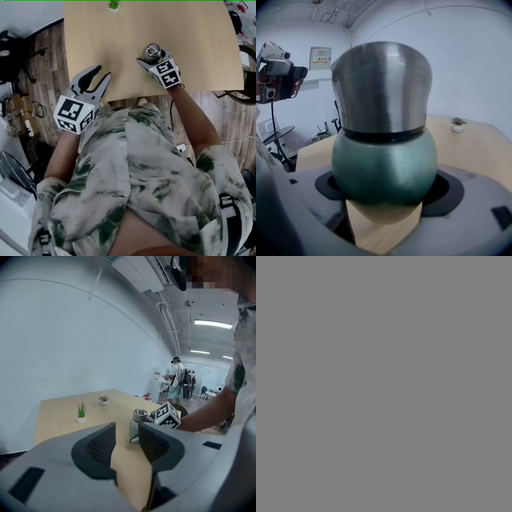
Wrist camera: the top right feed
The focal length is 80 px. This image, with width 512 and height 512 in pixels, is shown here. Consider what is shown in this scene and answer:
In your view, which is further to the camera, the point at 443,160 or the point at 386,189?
the point at 443,160

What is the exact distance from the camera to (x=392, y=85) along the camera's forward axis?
0.053m

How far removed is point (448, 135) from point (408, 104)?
40.3 cm

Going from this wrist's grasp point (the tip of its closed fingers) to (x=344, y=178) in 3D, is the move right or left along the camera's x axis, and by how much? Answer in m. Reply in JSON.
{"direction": "left", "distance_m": 0.031}

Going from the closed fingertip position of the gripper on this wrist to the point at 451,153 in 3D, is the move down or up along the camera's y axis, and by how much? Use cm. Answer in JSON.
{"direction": "down", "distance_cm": 3.8}

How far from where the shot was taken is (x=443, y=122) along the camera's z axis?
0.481 meters

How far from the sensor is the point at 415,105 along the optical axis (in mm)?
62

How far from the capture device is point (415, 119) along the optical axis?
6.6 centimetres

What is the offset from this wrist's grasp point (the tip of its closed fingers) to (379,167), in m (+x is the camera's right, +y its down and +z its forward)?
(0.002, -0.020, -0.052)

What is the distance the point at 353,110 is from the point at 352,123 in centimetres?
1.2

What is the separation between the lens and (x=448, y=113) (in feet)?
2.097

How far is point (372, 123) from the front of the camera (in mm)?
62

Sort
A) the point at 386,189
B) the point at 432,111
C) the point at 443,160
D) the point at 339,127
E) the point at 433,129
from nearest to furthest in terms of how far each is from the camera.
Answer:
the point at 386,189
the point at 443,160
the point at 433,129
the point at 432,111
the point at 339,127

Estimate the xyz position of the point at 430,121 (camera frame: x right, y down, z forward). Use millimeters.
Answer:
(357, -51, 527)

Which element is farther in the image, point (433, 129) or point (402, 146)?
point (433, 129)

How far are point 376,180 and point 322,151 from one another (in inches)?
13.27

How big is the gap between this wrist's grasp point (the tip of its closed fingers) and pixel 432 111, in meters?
0.877

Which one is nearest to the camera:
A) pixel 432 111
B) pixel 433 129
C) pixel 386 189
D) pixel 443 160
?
pixel 386 189

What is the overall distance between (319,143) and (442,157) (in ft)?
1.754

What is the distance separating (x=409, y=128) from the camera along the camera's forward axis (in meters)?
0.066

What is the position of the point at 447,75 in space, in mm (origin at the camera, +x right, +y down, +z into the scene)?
(633, -523, 526)

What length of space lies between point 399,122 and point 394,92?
0.081ft

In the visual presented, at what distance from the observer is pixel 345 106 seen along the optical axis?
65 mm

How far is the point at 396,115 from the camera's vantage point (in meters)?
0.061

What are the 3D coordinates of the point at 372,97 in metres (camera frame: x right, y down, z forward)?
(-0.009, -0.024, 0.056)

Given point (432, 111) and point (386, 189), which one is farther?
point (432, 111)

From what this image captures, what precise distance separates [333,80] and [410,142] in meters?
0.100
